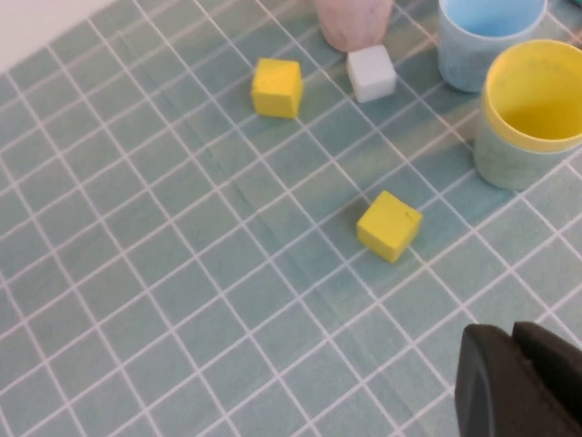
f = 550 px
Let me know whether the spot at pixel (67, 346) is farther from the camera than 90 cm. nope
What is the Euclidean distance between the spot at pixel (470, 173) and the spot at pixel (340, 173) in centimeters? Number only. 10.8
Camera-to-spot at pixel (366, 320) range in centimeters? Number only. 42.7
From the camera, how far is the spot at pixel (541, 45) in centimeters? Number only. 37.8
